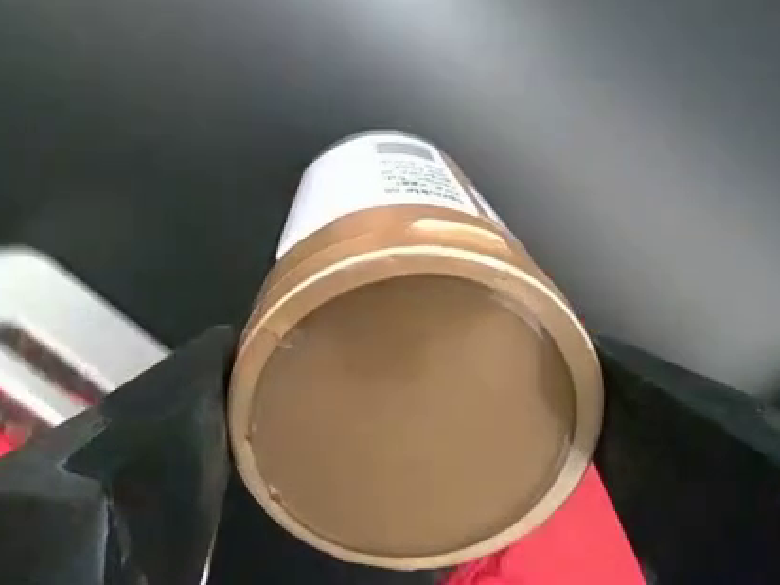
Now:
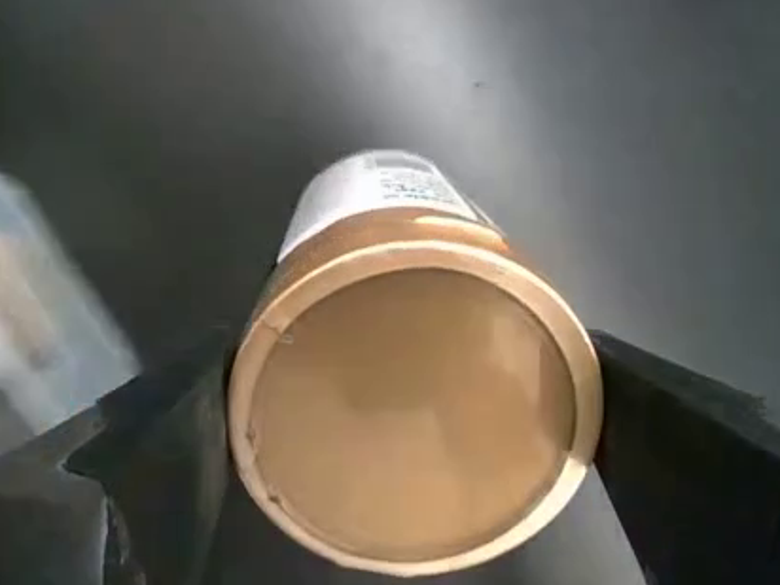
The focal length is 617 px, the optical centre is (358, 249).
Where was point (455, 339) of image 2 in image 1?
moved
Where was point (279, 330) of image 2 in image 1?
moved
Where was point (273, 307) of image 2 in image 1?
moved
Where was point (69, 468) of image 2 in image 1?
on the gripper
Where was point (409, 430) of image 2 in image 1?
moved
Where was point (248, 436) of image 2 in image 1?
moved
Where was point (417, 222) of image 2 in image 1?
moved
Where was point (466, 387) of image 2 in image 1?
moved
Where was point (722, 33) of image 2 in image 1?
out of view
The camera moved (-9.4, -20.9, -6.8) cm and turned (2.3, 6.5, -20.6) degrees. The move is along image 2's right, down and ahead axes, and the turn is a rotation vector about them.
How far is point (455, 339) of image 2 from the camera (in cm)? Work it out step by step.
Match in image 1: it moved, so can't triangulate
Estimated depth ≈ 9.3 cm
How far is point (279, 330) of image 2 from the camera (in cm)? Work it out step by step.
Match in image 1: it moved, so can't triangulate
Estimated depth ≈ 9.1 cm
